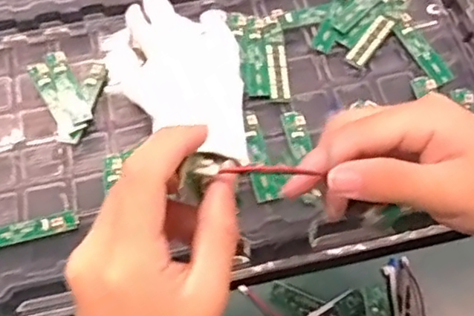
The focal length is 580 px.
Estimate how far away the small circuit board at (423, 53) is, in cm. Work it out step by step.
Endpoints: (398, 22), (448, 82)
Actual span: about 6.8 cm
Span in the image = sqrt((448 - 398)^2 + (82 - 22)^2) = 78 px
Distance from the camera = focal length * actual span / span in the image = 580 * 6.8 / 78 = 50.6 cm
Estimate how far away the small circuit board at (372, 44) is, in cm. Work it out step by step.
Endpoints: (388, 18), (351, 65)
Actual span: about 5.3 cm
Span in the image = sqrt((388 - 351)^2 + (65 - 18)^2) = 60 px
Distance from the camera = focal length * actual span / span in the image = 580 * 5.3 / 60 = 51.2 cm
